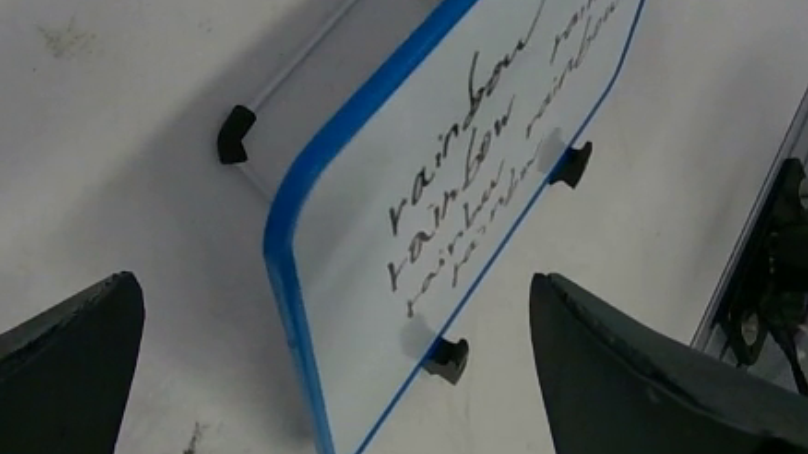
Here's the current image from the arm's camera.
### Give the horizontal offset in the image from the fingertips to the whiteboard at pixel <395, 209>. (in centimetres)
1.4 centimetres to the right

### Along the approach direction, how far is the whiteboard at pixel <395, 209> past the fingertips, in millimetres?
51 millimetres

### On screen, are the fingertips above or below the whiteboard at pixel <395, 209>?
below

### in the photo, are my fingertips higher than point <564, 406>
yes

